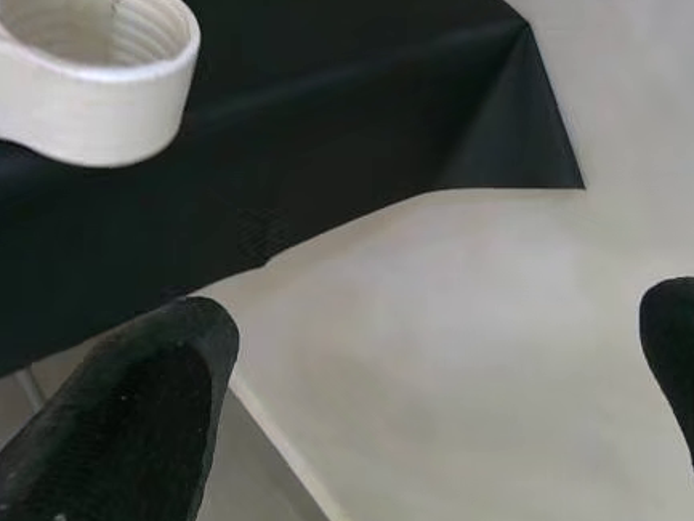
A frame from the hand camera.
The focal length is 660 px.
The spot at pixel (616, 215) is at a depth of 39.8 cm.
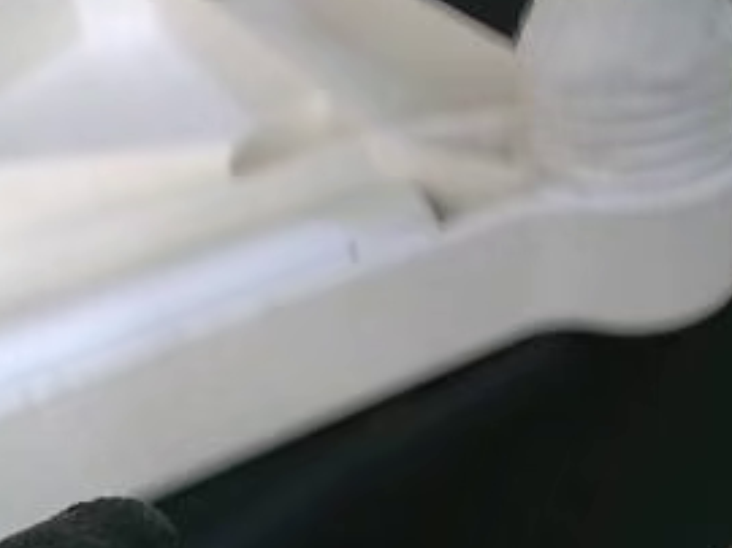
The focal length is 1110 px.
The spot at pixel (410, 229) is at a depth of 24.5 cm.
